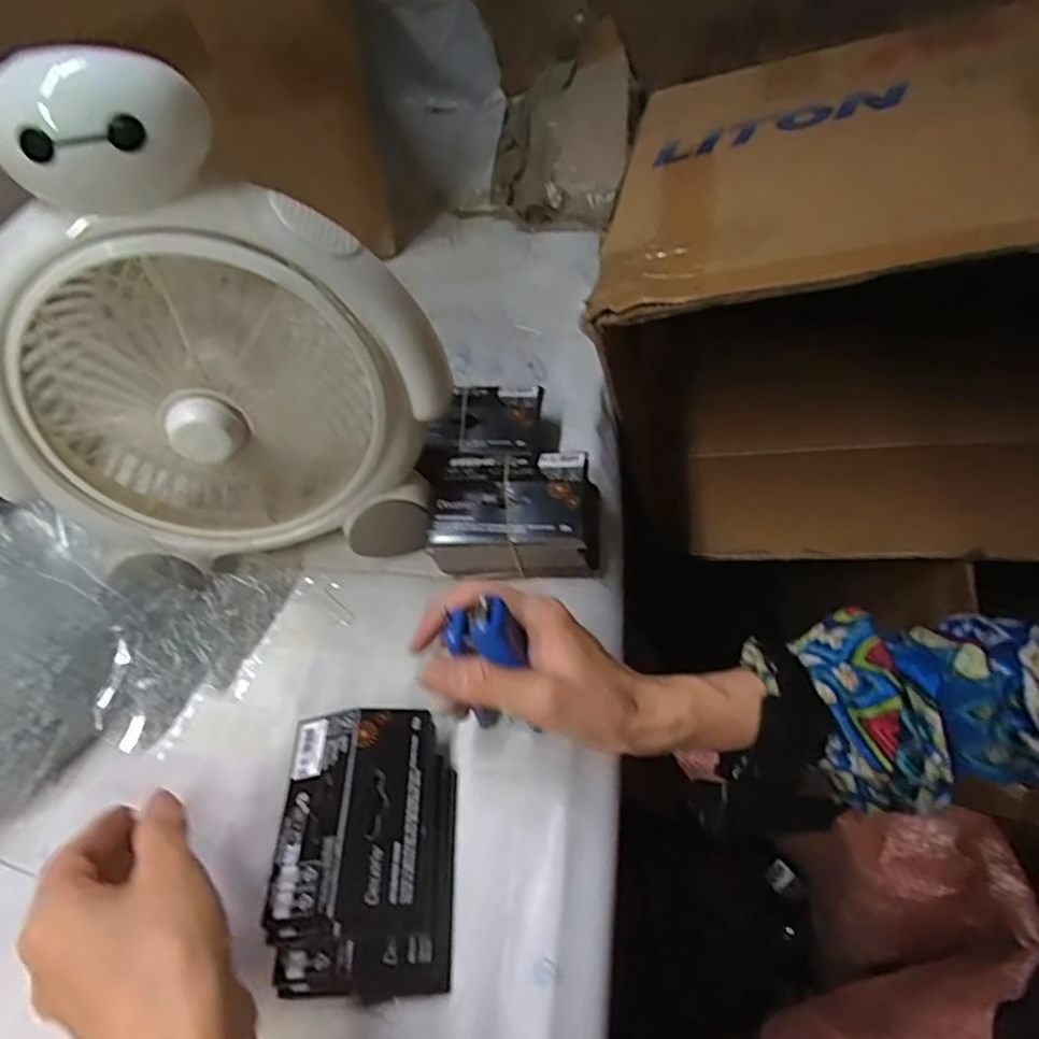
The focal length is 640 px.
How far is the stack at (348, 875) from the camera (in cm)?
32.4
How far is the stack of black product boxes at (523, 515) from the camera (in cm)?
43.9
